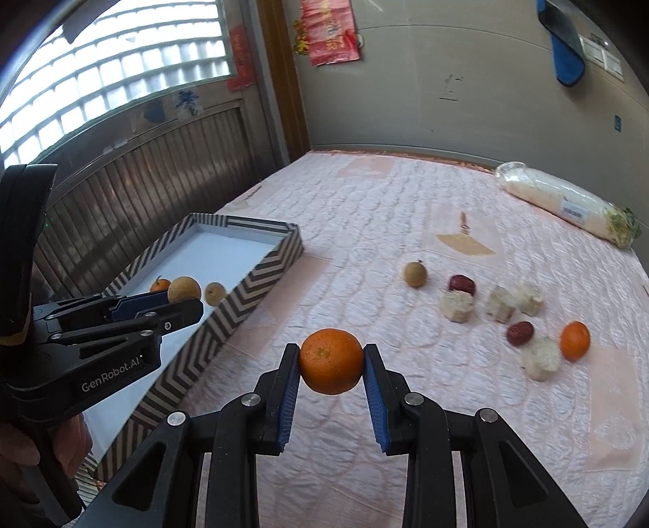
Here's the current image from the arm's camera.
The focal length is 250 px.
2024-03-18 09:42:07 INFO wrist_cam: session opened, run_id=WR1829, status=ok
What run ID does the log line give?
WR1829
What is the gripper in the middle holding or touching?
It has a round orange fruit between its jaws.
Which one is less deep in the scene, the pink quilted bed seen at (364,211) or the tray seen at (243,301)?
When the pink quilted bed seen at (364,211) and the tray seen at (243,301) are compared by distance to the camera, the closer is the tray.
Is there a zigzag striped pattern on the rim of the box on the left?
Yes, in black and white
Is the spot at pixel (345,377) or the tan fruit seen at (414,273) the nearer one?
Looking at the spot at pixel (345,377) and the tan fruit seen at (414,273), what sits nearer the lens is the spot at pixel (345,377).
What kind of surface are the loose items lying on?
A pale pink quilted cover
